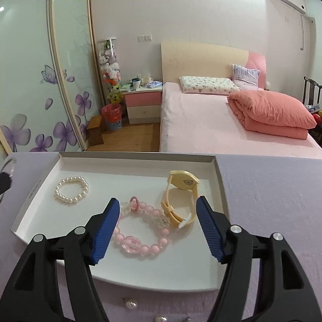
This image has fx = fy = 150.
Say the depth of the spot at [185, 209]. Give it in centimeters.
21.6 centimeters

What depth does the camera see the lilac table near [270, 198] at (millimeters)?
214 millimeters

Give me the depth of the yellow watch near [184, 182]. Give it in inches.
8.9 inches

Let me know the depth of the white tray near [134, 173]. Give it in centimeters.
27.3 centimeters

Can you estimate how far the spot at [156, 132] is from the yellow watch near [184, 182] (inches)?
62.1 inches

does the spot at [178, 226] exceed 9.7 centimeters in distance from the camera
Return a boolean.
True

